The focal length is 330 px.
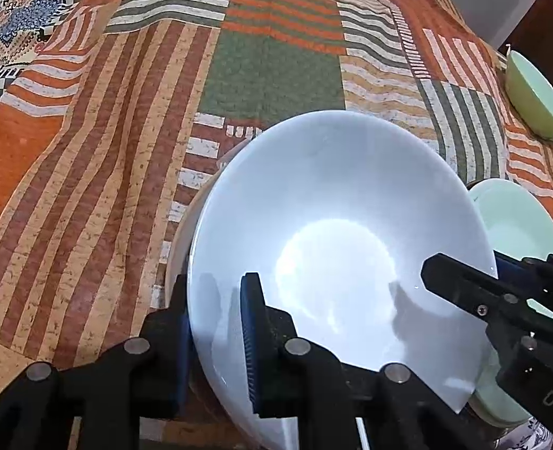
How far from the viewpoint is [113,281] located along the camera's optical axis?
0.516 feet

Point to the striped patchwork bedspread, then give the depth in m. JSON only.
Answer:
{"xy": [264, 70], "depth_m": 0.238}

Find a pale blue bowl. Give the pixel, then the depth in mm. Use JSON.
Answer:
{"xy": [339, 251], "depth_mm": 165}

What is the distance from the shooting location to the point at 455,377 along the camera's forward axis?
125 mm

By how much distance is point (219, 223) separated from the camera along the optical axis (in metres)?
0.12

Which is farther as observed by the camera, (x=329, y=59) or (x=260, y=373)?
(x=329, y=59)

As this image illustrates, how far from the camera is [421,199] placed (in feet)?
0.52

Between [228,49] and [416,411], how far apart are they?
0.27 meters

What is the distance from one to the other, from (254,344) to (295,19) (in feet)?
0.99

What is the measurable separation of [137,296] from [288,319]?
0.314ft

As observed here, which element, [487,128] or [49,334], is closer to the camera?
[49,334]

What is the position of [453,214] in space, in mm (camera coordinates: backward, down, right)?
(-149, -4, 91)

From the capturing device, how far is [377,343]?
159 millimetres

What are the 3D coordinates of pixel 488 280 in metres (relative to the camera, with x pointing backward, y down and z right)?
(-0.117, 0.024, 0.092)

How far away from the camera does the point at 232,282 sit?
12.3 cm

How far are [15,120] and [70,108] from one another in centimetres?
5.4

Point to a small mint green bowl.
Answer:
(538, 97)

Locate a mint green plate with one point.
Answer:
[519,224]

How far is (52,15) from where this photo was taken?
30.4 centimetres

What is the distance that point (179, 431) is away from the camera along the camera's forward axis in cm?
12.9

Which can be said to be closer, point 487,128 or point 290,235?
point 290,235
